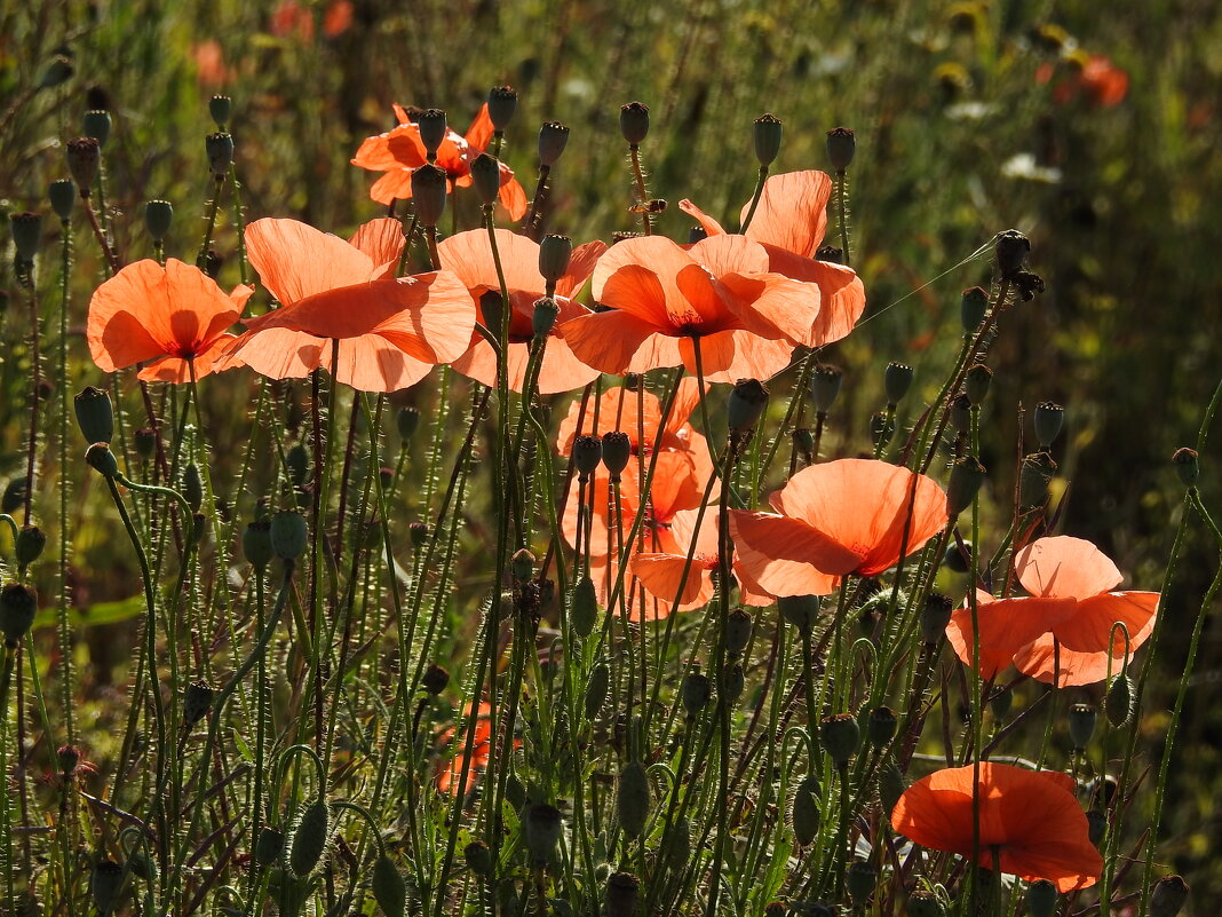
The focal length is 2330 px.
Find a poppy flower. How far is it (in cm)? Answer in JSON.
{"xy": [693, 309], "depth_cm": 64.5}
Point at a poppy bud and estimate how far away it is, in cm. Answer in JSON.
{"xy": [633, 798], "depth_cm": 61.4}
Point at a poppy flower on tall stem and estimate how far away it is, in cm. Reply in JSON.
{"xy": [348, 309], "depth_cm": 61.4}
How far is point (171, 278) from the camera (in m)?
0.675
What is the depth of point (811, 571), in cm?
63.2
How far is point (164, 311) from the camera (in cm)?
67.8
